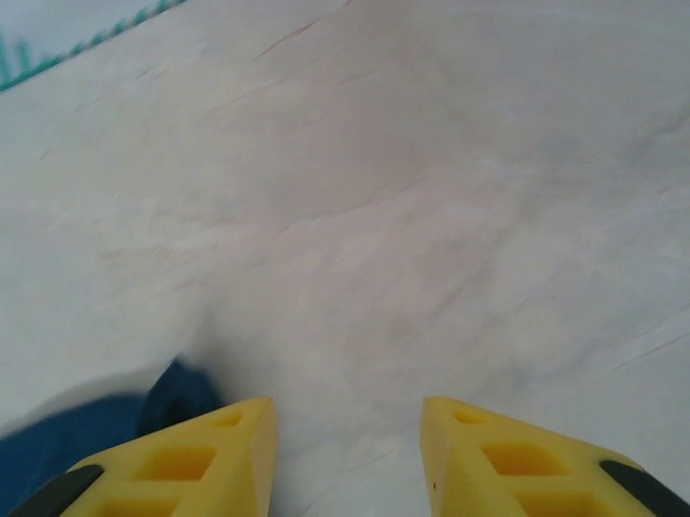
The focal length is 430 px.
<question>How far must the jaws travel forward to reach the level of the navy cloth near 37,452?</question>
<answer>about 2.3in</answer>
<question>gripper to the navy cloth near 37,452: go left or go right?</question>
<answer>left</answer>
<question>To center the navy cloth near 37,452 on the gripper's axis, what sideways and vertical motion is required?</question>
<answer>left 5.3in, then down 3.3in</answer>
